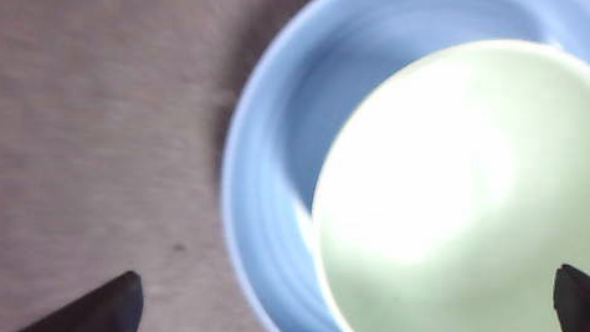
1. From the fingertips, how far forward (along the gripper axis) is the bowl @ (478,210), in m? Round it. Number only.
0.14
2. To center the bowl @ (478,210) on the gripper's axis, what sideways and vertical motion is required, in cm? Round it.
6 to the right and 5 down
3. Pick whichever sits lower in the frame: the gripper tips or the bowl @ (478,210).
the gripper tips
